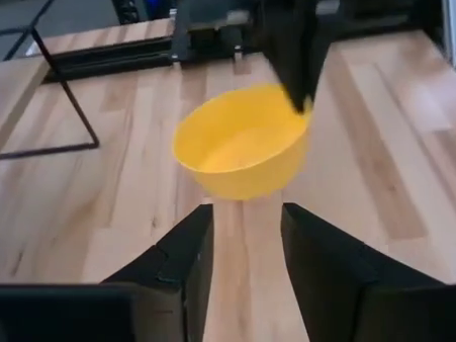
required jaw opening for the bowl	0.113 m.
